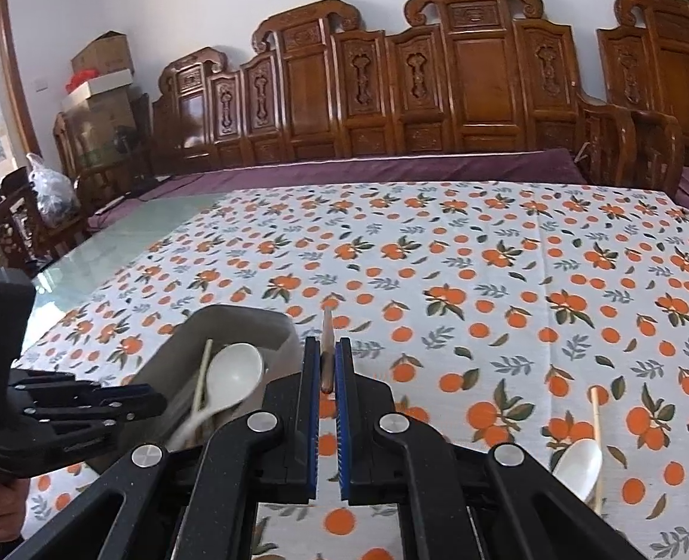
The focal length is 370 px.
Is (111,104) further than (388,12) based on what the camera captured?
Yes

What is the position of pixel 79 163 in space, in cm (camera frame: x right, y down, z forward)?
(-147.9, -63.4, 159.4)

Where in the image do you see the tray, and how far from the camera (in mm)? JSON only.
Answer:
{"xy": [239, 320], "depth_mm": 362}

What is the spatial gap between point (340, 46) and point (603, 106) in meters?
1.024

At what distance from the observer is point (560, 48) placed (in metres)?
0.922

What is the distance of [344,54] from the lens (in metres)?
1.261

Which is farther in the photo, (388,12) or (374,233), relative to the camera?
(388,12)

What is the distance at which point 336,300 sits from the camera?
1.400ft

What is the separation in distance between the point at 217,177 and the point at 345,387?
1.661 m

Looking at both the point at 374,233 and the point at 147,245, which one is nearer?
the point at 374,233

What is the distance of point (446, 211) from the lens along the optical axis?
1.894 ft

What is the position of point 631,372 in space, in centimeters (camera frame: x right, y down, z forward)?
(25.6, 8.6, 24.7)

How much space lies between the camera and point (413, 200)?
634mm

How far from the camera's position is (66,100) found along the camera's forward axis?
1.548m

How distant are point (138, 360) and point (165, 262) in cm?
27.1

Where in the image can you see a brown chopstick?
[327, 329]

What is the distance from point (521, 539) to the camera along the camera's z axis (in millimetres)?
48

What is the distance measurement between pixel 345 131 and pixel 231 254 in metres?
0.981

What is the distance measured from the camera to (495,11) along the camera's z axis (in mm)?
962
